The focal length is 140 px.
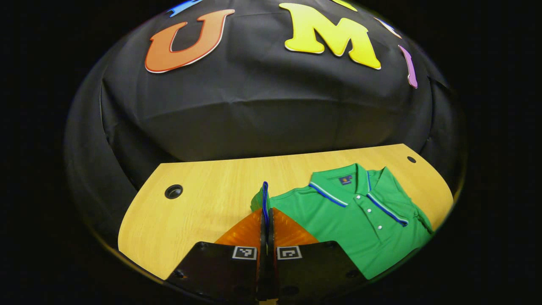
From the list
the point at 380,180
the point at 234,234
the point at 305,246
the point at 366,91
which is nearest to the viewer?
the point at 305,246

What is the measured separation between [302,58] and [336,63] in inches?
4.14

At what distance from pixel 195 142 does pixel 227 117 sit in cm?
13.1

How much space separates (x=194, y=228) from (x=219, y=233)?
0.052m

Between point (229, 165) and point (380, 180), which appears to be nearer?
point (380, 180)

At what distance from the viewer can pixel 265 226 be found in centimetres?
10.5

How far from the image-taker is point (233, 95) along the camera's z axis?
1.002 feet

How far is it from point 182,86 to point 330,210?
48.7 centimetres

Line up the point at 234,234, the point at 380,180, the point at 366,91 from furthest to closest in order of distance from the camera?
the point at 366,91
the point at 380,180
the point at 234,234

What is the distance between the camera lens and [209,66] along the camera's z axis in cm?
25.4

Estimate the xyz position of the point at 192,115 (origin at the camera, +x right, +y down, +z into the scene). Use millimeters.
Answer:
(-213, -124, 314)

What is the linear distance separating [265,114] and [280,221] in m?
0.298

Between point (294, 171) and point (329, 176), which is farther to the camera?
point (294, 171)

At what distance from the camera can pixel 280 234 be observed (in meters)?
0.090

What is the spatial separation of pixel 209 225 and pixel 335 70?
51.0 centimetres

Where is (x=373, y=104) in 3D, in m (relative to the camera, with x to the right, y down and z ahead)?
(0.354, -0.193, 0.328)

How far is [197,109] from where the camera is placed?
1.011 ft

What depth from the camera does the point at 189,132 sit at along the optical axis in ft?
1.113

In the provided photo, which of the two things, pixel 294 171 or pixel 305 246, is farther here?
pixel 294 171

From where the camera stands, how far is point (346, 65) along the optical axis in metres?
0.260

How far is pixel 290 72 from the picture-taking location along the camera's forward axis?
282 millimetres

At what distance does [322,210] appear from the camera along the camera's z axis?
0.221m

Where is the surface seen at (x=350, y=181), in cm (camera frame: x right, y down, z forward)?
(20.3, 7.5, 28.9)
